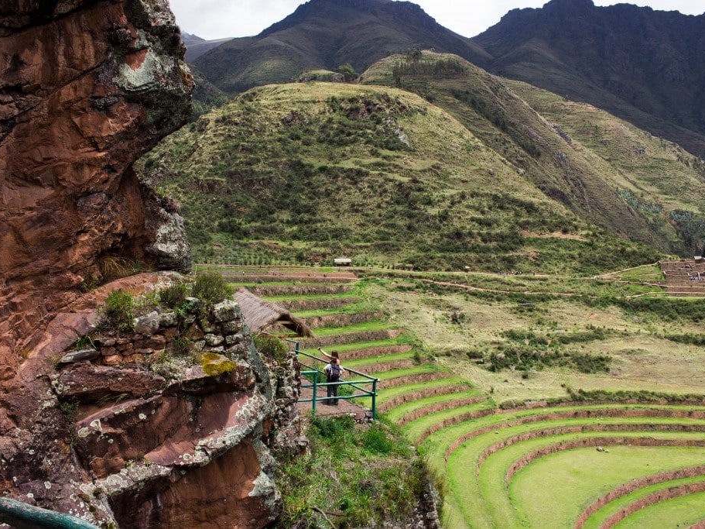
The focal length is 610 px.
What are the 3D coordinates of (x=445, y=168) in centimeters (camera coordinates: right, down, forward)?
(941, -973, 6199)

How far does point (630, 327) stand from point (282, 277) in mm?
19592

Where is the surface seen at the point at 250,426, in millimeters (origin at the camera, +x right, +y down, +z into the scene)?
(-1224, 1937, 7338)

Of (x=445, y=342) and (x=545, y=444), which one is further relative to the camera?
(x=445, y=342)

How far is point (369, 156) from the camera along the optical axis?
60.0 metres

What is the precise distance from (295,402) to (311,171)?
4746 centimetres

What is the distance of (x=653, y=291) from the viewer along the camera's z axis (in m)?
41.2

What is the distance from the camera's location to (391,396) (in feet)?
63.8

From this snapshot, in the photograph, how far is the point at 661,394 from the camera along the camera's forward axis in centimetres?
2509

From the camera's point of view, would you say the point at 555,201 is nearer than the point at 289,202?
No

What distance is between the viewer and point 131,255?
783 cm

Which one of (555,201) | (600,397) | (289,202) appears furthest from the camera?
(555,201)

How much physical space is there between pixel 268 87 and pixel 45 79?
6921 centimetres

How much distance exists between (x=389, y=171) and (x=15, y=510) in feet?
185

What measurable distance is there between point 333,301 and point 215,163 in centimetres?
3343

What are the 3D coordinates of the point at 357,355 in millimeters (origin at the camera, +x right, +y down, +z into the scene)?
(193, 3228, 21828)

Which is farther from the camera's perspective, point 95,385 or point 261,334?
point 261,334

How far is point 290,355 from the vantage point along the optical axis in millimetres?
10520

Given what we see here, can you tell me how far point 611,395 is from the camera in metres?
24.4

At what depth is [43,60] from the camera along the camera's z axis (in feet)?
21.4

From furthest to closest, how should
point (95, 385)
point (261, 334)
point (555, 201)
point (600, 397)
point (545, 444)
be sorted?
point (555, 201), point (600, 397), point (545, 444), point (261, 334), point (95, 385)

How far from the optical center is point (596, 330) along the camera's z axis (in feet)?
105

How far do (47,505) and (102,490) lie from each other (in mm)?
517
